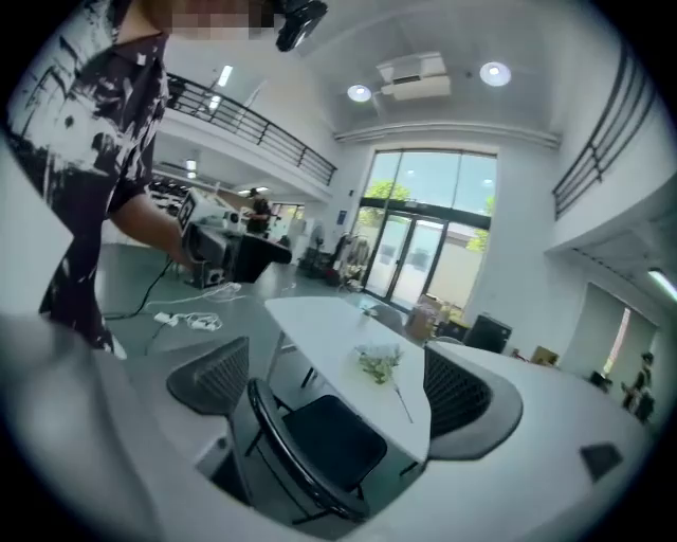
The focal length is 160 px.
**800 cm — is the surface at (321,263) closer than that to the camera?**
yes

**7 cm — is the surface at (194,232) closer than that to the camera?**
no

**700 cm — is the surface at (458,312) closer than that to the camera?**
yes

**340 cm — is the surface at (367,191) closer than that to the camera?**
no

